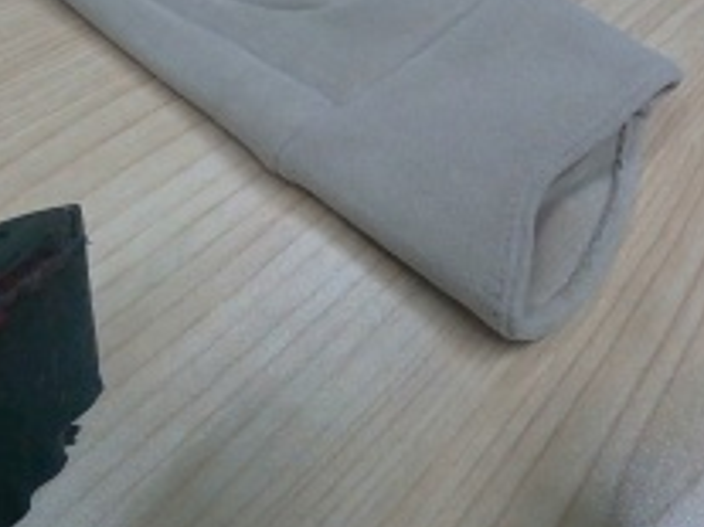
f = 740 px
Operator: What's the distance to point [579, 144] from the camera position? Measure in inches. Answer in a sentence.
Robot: Point [579, 144] is at a depth of 6.2 inches.
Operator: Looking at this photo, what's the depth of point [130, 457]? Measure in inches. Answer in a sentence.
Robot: Point [130, 457] appears at a camera distance of 4.5 inches.
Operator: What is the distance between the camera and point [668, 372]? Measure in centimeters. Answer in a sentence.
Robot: Point [668, 372] has a depth from the camera of 12.9 centimeters.
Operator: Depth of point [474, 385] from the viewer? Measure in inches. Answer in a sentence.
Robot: Point [474, 385] lies at roughly 4.9 inches from the camera.
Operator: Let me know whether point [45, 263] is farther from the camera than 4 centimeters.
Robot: Yes
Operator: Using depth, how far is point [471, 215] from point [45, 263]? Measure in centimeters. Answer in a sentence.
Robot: distance from point [471, 215] to point [45, 263] is roughly 9.0 centimeters
